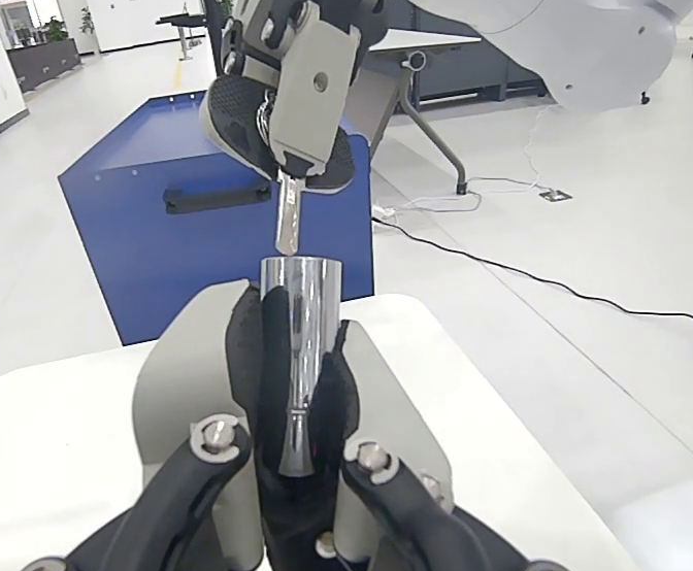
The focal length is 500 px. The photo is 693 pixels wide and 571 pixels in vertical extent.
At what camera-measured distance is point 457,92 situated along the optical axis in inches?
181.14

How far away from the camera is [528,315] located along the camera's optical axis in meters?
1.725

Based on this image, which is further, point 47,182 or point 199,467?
point 47,182

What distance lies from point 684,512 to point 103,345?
1697mm

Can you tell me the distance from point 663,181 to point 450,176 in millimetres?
1090

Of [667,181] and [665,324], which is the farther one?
[667,181]

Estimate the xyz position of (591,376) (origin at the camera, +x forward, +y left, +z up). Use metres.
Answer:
(1.438, -0.699, -0.261)

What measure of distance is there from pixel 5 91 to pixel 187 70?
2187 mm

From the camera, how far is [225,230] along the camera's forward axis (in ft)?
2.214

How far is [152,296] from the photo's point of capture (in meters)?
0.704

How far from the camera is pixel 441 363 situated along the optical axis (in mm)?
578

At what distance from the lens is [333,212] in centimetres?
70.1

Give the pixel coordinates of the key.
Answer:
(288, 221)

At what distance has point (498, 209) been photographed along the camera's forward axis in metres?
2.544

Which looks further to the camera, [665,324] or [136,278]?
[665,324]

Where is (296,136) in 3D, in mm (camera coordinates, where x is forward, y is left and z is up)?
(166, 17, 49)

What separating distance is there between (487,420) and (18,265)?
260.4 centimetres

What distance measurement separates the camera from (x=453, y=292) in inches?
75.11
